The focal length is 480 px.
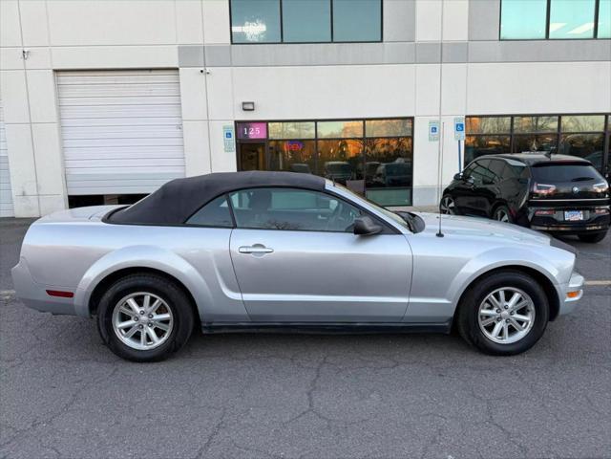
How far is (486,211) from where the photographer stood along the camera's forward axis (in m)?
8.93

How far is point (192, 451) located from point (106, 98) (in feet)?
40.7

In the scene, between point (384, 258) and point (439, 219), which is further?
point (439, 219)

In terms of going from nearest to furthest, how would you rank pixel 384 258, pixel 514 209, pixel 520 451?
pixel 520 451
pixel 384 258
pixel 514 209

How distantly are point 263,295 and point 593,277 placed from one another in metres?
4.87

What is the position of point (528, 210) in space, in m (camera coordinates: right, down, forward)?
(3.62, -0.30, 7.72)

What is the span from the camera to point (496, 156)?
9062 millimetres

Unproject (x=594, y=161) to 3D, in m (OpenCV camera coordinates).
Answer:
(8.51, -2.01, 14.02)

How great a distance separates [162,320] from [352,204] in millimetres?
1825

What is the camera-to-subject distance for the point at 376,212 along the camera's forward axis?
4004 mm

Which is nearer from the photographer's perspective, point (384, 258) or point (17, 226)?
point (384, 258)

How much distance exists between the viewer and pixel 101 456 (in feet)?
8.86

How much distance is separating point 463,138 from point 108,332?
11.4 meters

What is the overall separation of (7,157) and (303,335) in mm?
12266

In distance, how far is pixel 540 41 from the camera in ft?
43.2

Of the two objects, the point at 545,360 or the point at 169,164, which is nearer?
the point at 545,360

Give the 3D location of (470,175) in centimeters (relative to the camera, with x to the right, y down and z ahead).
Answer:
(339, -111, 980)

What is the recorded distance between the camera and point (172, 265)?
376 centimetres

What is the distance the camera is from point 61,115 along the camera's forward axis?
1312 centimetres

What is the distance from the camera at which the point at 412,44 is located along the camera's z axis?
13.1 metres

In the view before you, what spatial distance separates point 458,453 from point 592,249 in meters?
6.88

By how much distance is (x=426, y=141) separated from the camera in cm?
1341

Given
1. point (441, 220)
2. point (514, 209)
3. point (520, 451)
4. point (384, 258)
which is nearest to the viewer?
point (520, 451)
